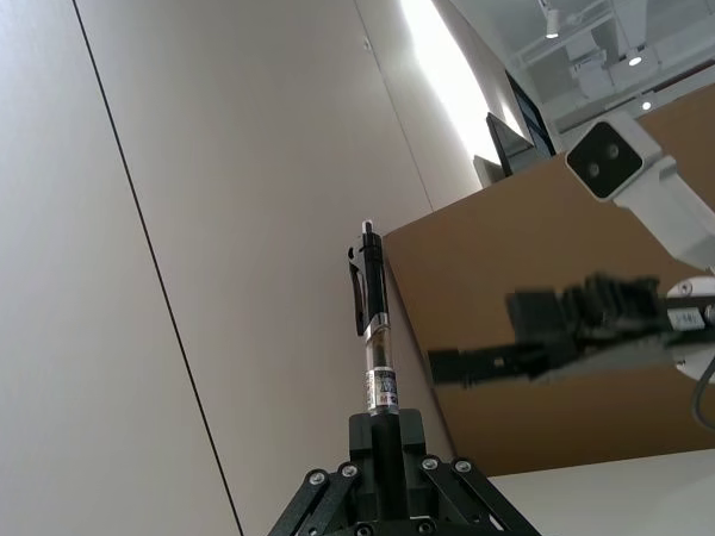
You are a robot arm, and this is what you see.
Do you think point 305,285 or point 163,448 is closer to the camera?
Answer:
Point 163,448, by the look of it.
how far apart point 485,453 and point 200,189
Measure in millimetres.
Answer:
That's roughly 798mm.
What depth does the camera see point 122,446 at? Measure in millimetres.
Answer:
Around 481mm.
